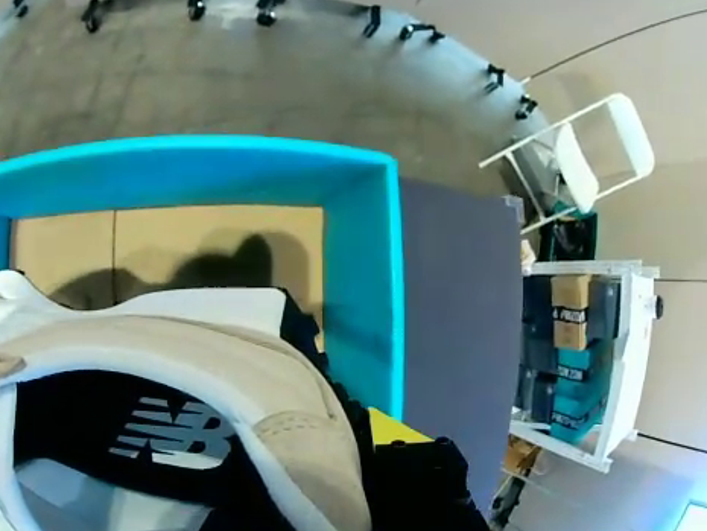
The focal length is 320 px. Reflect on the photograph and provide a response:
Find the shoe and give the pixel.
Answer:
(190, 359)

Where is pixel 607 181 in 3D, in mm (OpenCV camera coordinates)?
(1712, -609, 1613)

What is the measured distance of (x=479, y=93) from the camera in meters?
1.52

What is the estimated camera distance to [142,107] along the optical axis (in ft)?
2.92

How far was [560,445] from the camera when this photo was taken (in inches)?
39.18

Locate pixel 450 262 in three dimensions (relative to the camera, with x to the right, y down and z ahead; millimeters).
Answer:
(123, -5, 392)

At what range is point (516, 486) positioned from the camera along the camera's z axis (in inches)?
58.60

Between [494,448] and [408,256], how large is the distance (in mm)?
351

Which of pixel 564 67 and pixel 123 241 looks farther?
pixel 564 67

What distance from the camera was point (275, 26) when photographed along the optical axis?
1.09m

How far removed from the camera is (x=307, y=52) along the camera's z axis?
3.753 ft

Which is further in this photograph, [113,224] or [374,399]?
[113,224]

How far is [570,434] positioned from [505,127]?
1630 millimetres

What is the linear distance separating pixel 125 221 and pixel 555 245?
6.189ft

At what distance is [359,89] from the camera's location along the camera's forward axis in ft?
4.02

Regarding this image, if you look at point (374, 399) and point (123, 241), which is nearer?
point (374, 399)

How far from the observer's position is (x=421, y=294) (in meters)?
0.37

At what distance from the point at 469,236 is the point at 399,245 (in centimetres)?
24.3
